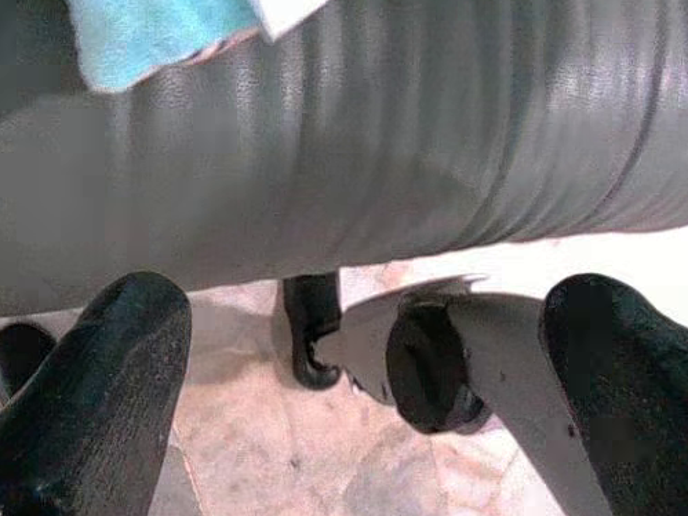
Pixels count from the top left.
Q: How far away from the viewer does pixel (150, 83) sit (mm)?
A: 173 millimetres.
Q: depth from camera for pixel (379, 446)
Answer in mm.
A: 739 millimetres.
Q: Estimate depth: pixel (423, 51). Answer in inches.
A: 8.5 inches.
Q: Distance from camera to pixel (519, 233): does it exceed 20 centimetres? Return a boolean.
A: True
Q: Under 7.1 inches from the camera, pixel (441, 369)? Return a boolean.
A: False
